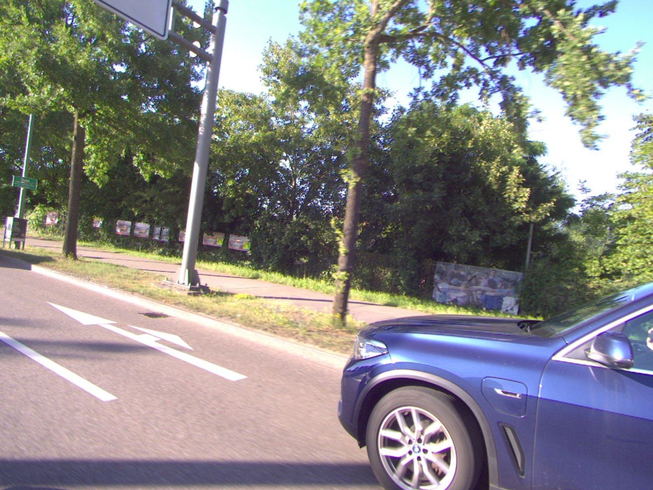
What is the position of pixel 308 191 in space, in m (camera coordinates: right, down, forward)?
(-0.92, -2.67, 20.97)

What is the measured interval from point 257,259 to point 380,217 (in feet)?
21.2

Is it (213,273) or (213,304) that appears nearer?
(213,304)

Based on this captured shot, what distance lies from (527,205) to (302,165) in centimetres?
960

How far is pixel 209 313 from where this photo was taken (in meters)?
7.73

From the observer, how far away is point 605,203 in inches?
713

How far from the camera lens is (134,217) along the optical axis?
24.7 meters

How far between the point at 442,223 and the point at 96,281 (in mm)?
12030

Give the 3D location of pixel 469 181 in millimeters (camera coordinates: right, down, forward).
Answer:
(5496, -2339, 15533)

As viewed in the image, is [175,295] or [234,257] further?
[234,257]

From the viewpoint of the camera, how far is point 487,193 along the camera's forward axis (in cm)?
1694

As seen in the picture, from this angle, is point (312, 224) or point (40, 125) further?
point (40, 125)

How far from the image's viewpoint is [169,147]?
13864 mm

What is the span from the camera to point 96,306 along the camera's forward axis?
781 centimetres

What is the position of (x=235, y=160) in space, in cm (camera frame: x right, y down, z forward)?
(-373, -331, 1663)

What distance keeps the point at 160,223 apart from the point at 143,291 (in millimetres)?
13360

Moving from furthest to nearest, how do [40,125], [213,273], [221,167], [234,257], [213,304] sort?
[234,257], [40,125], [221,167], [213,273], [213,304]

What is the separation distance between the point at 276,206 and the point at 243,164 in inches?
99.4

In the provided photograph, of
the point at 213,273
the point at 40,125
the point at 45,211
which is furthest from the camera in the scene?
the point at 45,211

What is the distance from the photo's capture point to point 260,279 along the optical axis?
1505cm

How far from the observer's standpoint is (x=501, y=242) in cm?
1568

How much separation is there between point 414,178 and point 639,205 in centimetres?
936

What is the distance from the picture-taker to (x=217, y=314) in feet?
25.3
